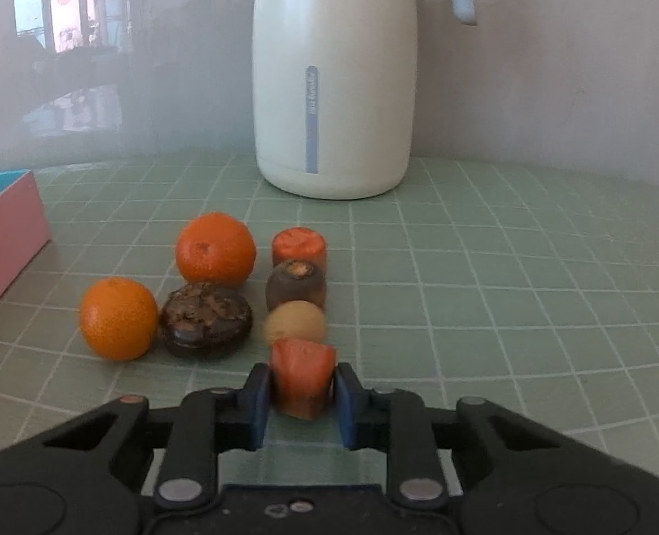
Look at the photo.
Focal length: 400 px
<question>Where in the image can you see a white thermos jug? It may not be in the frame, in which case answer 'null'.</question>
<answer>column 333, row 63</answer>
<question>Please identify which of the spot at column 546, row 41 and the spot at column 567, row 479 is nearest the camera.</question>
<answer>spot at column 567, row 479</answer>
<question>Do you have the tan round fruit in sight? Yes or no?</question>
<answer>Yes.</answer>
<question>Find the distance between the spot at column 190, row 372 and the camera. (Unit: centimeters)</question>
<answer>16.9</answer>
<question>Which has more distance from the camera: the dark brown flaky fruit at column 205, row 321 or the spot at column 542, row 224? It may not be in the frame, in which case answer 'null'.</question>
<answer>spot at column 542, row 224</answer>
